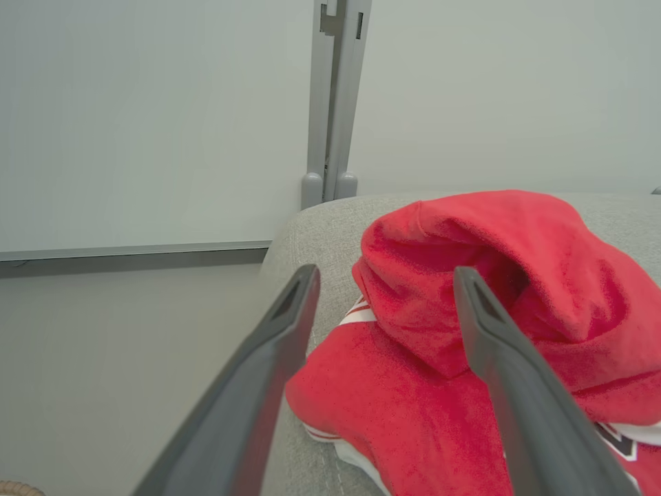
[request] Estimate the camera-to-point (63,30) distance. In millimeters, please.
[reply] approximately 454 millimetres
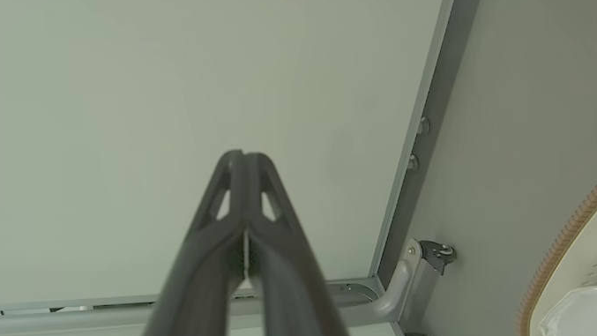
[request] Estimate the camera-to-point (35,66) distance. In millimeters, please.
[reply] approximately 622 millimetres
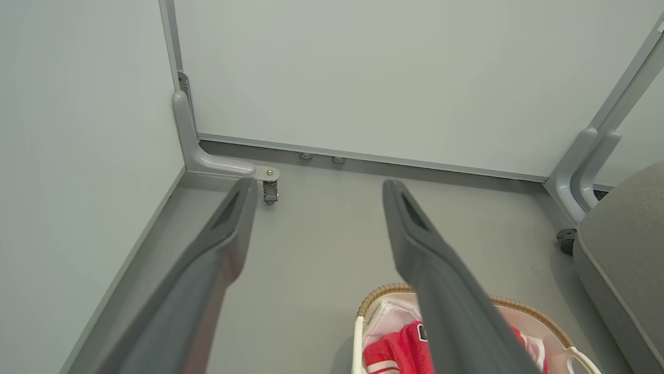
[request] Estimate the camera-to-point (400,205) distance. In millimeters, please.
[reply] approximately 99 millimetres
